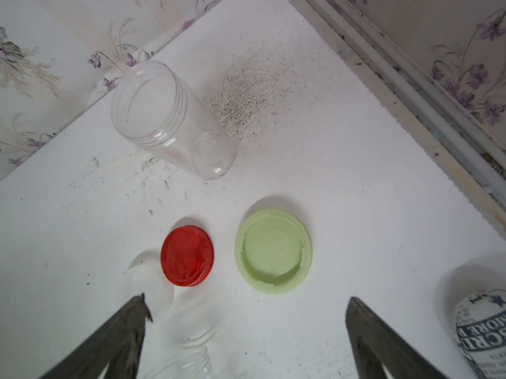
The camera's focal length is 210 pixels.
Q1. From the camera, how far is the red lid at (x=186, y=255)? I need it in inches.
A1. 9.5 inches

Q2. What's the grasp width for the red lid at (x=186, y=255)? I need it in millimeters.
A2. 64 millimeters

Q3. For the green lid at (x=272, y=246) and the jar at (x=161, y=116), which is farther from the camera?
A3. the green lid

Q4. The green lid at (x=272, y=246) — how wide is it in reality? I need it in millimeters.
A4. 79 millimeters

